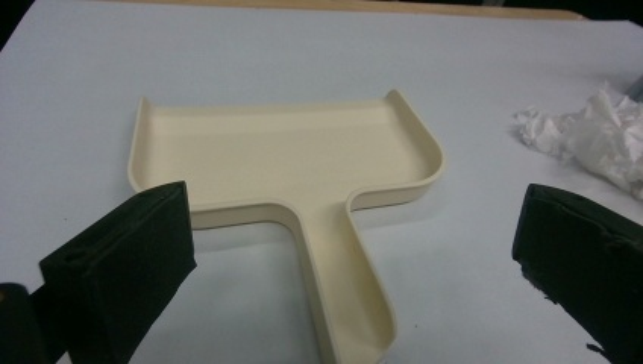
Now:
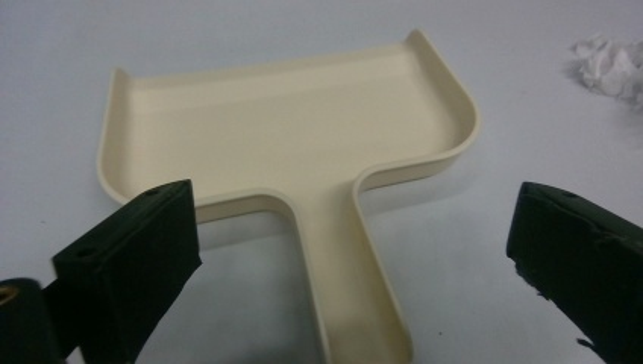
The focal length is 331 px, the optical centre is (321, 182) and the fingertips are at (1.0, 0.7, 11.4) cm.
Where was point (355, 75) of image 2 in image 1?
[344, 119]
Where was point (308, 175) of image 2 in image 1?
[307, 192]
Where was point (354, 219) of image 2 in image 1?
[347, 227]
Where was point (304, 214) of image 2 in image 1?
[306, 220]
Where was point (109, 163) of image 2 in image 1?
[137, 170]
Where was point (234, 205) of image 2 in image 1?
[245, 212]
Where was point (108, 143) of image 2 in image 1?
[137, 154]
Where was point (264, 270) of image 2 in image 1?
[268, 273]
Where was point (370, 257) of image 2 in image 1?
[361, 259]
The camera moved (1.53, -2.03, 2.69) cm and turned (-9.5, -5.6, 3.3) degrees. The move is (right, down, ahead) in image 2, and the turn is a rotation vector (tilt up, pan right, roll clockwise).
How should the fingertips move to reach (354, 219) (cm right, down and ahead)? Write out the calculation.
In image 1: (347, 227)
Lens distortion: small
Without the rotation = (347, 227) rotated by (9.5, 5.6, -3.3) degrees = (381, 170)
Shift in y = 170 - 219 = -49 px
Pixels from centre = 170 - 182 = -12 px
Depth = (focal length × move down - pixels from centre × move ahead) / shift = (331 × (-2.03) - (-12) × 2.69) / (-49) = (-671.93 - (-32.28)) / (-49) = -639.65 / (-49) = 13.1 cm
Right of the camera = (x - centre x) × depth / focal length = (354 - 321) × 13.1 / 331 = 1.3 cm
Down from the camera = (y - centre y) × depth / focal length = (219 - 182) × 13.1 / 331 = 1.5 cm
From the fingertips = (right, down, depth) - fingertips = (1.3, 1.5, 13.1) - (1.0, 0.7, 11.4) = (0.3, 0.8, 1.7) cm
Would closing now pinch that exact spot? maybe
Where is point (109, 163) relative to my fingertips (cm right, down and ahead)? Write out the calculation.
In image 1: (137, 170)
Lens distortion: small
Without the rotation = (137, 170) rotated by (9.5, 5.6, -3.3) degrees = (173, 126)
Shift in x = 173 - 109 = 64 px
Pixels from centre = 173 - 321 = -148 px
Depth = (focal length × move right - pixels from centre × move ahead) / shift = (331 × 1.53 - (-148) × 2.69) / 64 = (506.43 - (-398.12)) / 64 = 904.55 / 64 = 14.1 cm
Right of the camera = (x - centre x) × depth / focal length = (109 - 321) × 14.1 / 331 = -9.0 cm
Down from the camera = (y - centre y) × depth / focal length = (163 - 182) × 14.1 / 331 = -0.8 cm
From the fingertips = (right, down, depth) - fingertips = (-9.0, -0.8, 14.1) - (1.0, 0.7, 11.4) = (-10.0, -1.5, 2.7) cm
Would closing now pinch that exact spot? no
